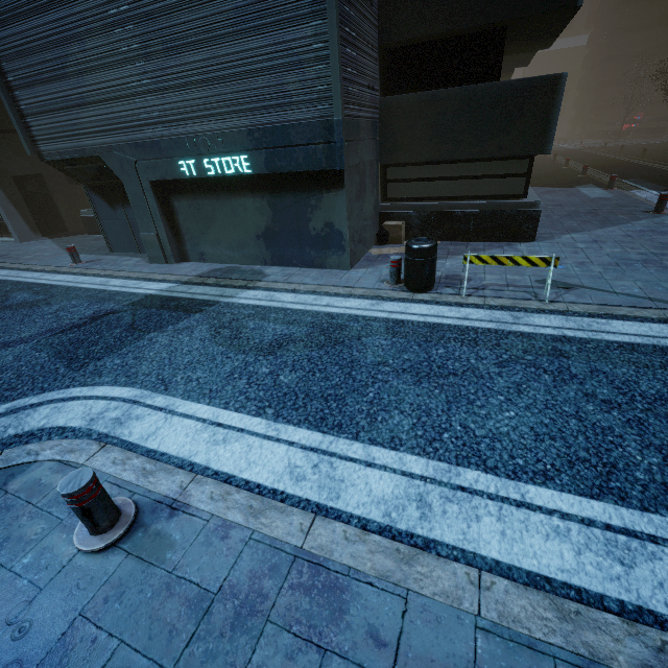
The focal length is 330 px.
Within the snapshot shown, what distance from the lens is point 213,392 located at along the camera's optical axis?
169 inches

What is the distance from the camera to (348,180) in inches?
278

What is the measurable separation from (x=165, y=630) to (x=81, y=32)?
10637mm

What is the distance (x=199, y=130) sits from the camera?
23.8 feet

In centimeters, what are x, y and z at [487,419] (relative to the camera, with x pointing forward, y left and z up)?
(354, -163, -90)

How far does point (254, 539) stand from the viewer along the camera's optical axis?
2.64 metres

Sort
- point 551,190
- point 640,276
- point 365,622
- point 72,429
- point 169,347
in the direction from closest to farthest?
point 365,622, point 72,429, point 169,347, point 640,276, point 551,190

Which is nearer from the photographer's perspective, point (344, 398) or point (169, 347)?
point (344, 398)

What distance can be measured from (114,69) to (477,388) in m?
9.71

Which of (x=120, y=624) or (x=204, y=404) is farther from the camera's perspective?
(x=204, y=404)

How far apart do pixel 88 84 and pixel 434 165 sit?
855cm

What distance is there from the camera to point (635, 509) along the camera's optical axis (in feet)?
8.54

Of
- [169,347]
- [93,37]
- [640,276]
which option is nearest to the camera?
[169,347]

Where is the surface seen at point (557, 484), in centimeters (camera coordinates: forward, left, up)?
(283, -190, -128)

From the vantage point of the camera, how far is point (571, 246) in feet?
26.3

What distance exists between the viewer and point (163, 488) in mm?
3086

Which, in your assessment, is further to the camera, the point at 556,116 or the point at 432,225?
the point at 432,225

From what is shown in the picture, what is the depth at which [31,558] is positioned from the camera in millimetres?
2646

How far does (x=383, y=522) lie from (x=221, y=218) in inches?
313

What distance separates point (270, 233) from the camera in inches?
320

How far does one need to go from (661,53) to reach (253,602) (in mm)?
76135

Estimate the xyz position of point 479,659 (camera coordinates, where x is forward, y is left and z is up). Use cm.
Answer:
(194, -85, -189)

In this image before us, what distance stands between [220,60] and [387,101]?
400 cm
